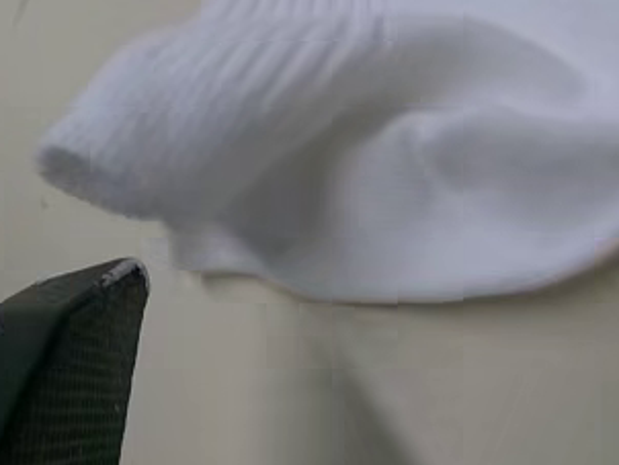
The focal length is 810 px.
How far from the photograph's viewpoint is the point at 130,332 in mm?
98

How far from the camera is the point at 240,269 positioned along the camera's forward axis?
14.0cm

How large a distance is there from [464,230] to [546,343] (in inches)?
0.83

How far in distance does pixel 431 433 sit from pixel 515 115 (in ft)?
0.164

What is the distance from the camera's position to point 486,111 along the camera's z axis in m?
0.123

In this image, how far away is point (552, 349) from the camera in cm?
11.8

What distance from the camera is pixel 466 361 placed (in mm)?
124

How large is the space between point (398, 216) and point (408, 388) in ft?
0.089

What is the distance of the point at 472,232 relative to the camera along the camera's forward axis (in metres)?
0.125

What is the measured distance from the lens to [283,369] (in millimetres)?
137

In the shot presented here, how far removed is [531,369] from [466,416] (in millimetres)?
12

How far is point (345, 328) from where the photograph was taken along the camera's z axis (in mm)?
134

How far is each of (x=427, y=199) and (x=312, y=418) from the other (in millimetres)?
40

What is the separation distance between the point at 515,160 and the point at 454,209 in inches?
0.48

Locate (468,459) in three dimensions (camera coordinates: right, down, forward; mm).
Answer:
(24, 34, 119)

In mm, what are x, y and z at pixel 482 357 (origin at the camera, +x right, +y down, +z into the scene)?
(26, 19, 123)

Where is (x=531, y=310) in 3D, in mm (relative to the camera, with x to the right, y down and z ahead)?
(34, 12, 121)

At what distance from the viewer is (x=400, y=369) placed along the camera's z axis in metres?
0.128
